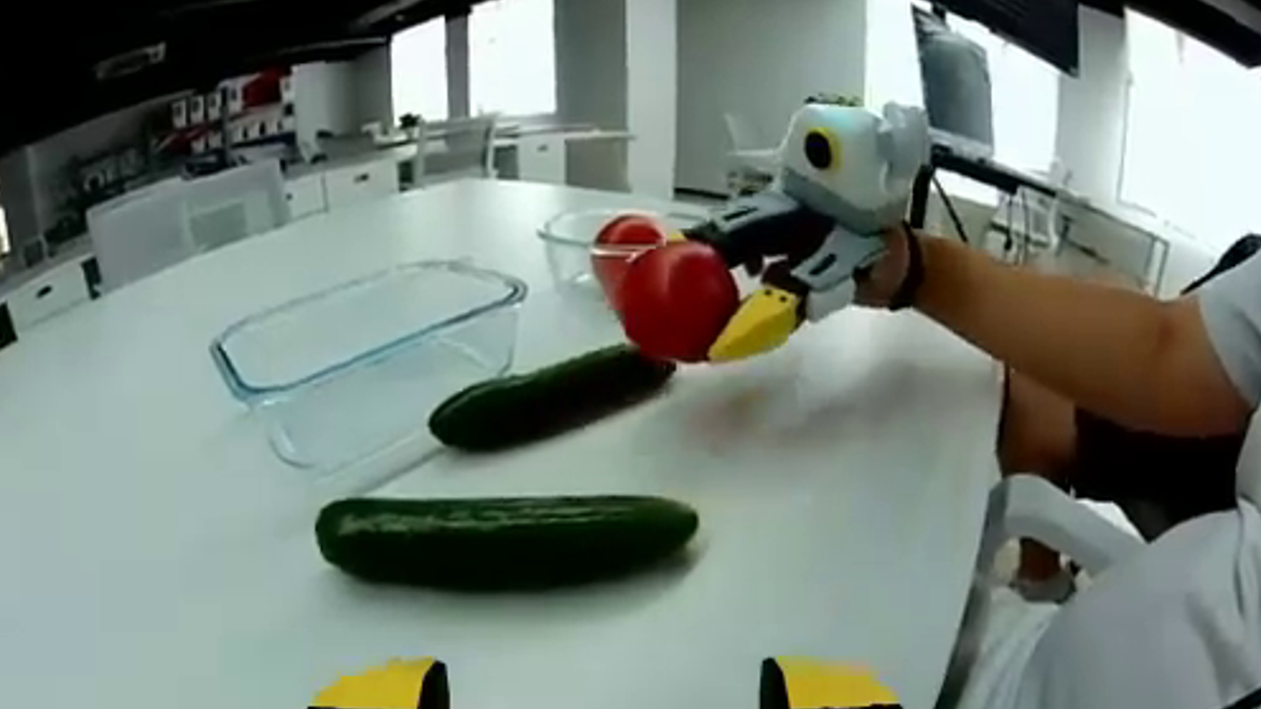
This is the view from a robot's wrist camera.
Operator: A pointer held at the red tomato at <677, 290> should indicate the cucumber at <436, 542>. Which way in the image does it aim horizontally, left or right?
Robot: Left
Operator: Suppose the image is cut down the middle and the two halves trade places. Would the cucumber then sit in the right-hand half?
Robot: Yes
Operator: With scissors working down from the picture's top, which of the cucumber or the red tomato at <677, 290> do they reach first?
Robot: The red tomato
